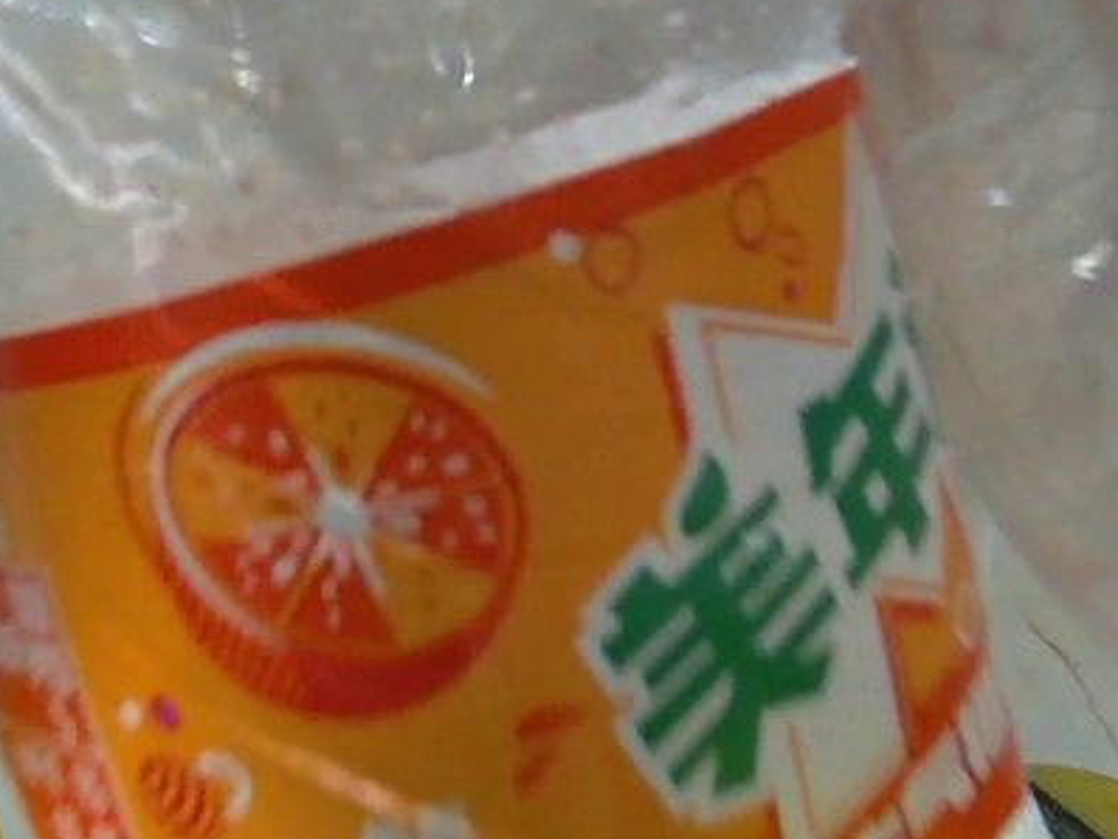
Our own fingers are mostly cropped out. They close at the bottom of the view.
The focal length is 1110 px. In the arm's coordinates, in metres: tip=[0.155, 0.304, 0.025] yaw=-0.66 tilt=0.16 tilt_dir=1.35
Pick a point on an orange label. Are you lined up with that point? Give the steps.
Orange label: at (466, 606)
Spot straight below the gripper: (489, 731)
Gap right in the picture ~ 0.003 m
Gap up in the picture ~ 0.042 m
Picture right, in the arm's axes = (cos(yaw), sin(yaw)) = (cos(-0.66), sin(-0.66)) = (0.790, -0.613)
Picture up, in the arm's axes = (-sin(yaw), cos(yaw)) = (0.613, 0.790)
Move = gap right * picture right + gap up * picture up = 0.003 * (0.790, -0.613) + 0.042 * (0.613, 0.790) = (0.028, 0.031) m
New position = tip + move = (0.155, 0.304) + (0.028, 0.031) = (0.183, 0.335) m
Length of the move = sqrt(0.028**2 + 0.031**2) = 0.042 m
Lined up (within 0.02 m)? 0.042 >= 0.02, so no
